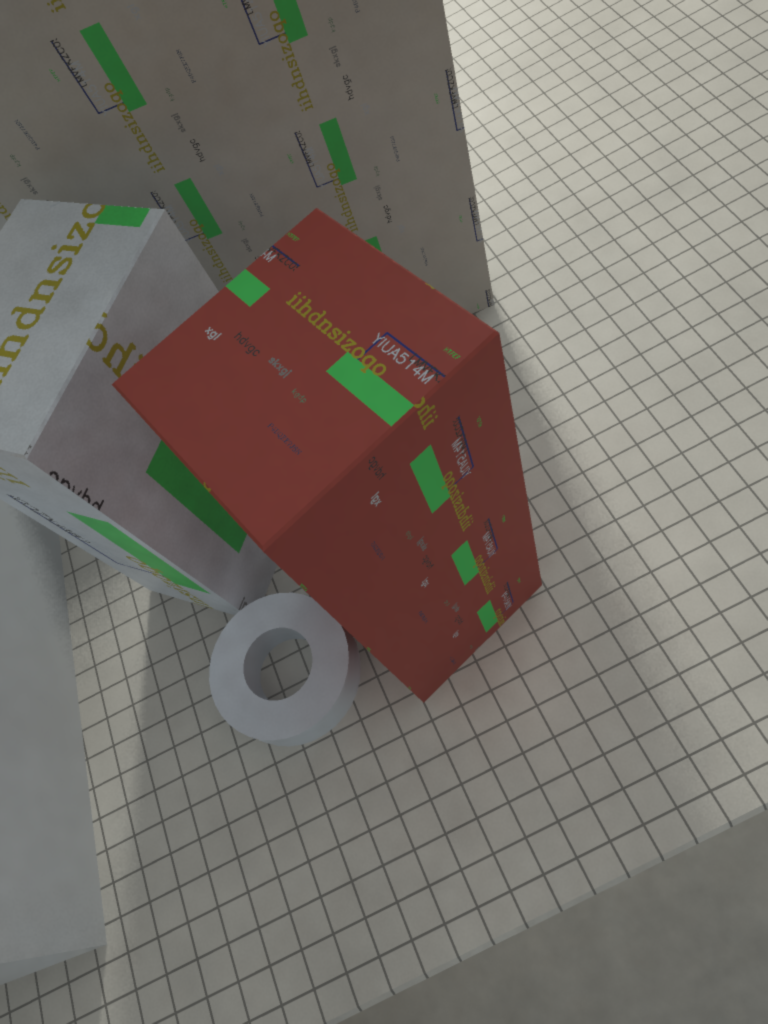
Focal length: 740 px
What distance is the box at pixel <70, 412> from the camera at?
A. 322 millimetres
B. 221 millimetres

B.

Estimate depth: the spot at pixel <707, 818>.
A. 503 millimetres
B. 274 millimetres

B.

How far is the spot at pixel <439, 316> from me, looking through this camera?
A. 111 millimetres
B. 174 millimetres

B.

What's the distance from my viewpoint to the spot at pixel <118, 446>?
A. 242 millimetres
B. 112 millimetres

A.

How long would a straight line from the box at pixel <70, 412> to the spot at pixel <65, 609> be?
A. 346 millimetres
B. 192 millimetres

B.

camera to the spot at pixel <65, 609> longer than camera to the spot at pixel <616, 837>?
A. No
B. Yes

B.

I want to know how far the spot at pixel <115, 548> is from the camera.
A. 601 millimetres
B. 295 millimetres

B.

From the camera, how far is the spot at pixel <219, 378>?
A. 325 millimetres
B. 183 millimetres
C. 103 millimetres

B.

